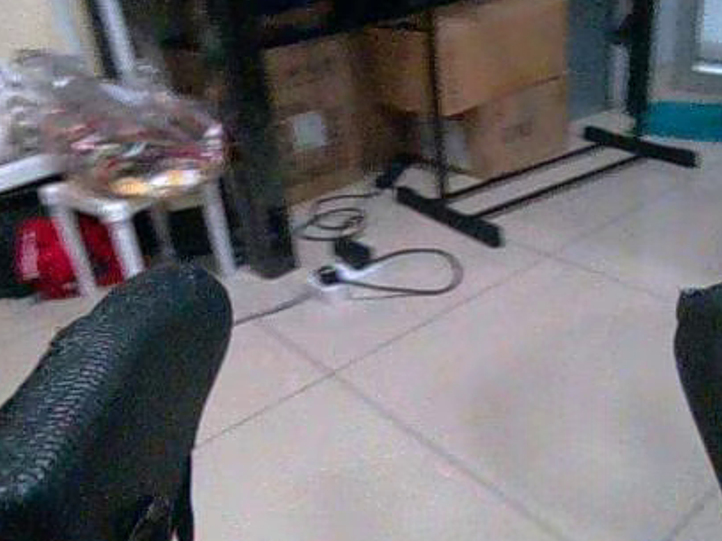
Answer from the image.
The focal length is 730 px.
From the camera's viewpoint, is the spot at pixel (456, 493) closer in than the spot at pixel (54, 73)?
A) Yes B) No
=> A
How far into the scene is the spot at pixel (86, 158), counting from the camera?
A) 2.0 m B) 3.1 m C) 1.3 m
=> C
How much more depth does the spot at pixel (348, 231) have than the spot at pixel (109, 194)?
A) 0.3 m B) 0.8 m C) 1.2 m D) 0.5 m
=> A
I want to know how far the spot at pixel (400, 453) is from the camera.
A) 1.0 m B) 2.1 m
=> A
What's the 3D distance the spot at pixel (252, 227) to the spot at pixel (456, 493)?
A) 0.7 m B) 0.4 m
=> A
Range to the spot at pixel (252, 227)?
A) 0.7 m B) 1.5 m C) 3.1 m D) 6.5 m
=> B
